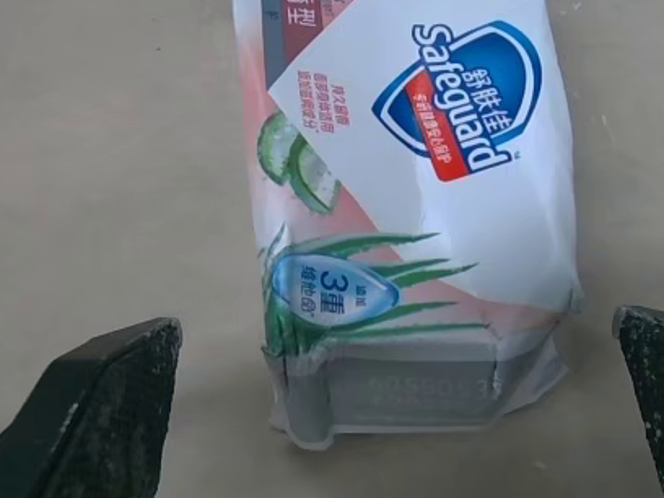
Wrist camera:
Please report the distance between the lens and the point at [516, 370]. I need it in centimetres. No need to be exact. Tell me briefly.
From where the picture was taken, the point at [516, 370] is about 10 centimetres away.

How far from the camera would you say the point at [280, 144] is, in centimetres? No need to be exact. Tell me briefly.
The range from the camera to the point at [280, 144] is 11 centimetres.

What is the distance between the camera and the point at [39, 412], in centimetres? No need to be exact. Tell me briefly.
Seen from the camera, the point at [39, 412] lies at a depth of 7 centimetres.

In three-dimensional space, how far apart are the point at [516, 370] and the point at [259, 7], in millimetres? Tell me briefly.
The 3D distance between the point at [516, 370] and the point at [259, 7] comes to 80 millimetres.

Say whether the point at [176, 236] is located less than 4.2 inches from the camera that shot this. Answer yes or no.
no

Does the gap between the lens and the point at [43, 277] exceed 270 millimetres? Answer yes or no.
no

